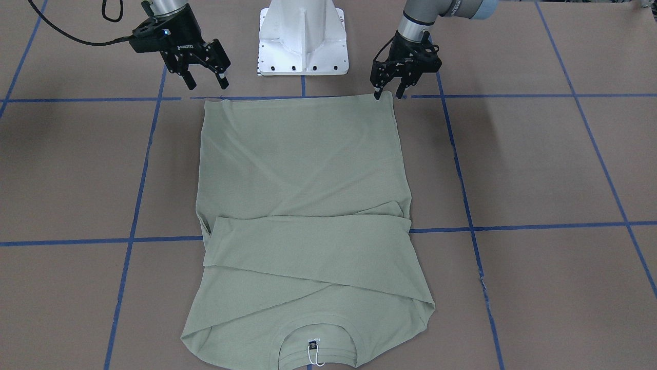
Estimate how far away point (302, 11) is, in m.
0.91
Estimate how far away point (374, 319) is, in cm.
75.8
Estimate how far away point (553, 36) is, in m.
1.14
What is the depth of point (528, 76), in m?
1.07
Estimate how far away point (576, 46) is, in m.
1.13
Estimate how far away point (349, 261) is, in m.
0.81
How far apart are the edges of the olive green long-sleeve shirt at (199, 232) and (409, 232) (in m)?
0.48
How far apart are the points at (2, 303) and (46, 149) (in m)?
0.37
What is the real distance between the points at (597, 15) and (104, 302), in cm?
167.2
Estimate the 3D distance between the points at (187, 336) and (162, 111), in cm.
58.7
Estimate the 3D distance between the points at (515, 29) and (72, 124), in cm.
134.3
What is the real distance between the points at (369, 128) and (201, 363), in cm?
67.6
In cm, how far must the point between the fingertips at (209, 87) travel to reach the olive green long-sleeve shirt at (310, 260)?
45.3
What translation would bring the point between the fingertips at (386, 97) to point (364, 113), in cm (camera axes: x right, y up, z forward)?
-5.9, -3.9, 2.0
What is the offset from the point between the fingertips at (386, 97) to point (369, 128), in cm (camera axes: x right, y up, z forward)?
-4.8, -8.5, -0.2
